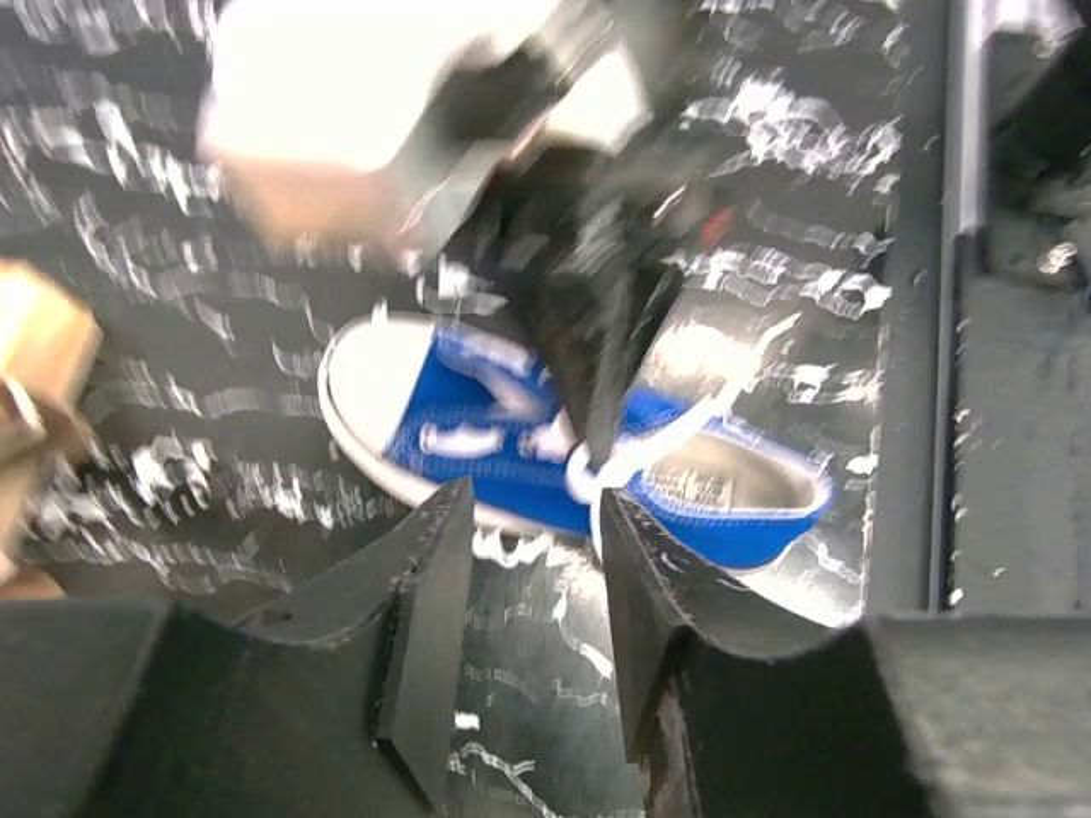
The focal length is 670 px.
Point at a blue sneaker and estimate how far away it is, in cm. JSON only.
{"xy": [433, 401], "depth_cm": 32.7}
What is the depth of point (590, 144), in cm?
15.1
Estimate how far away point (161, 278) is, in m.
0.402
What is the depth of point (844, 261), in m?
0.400
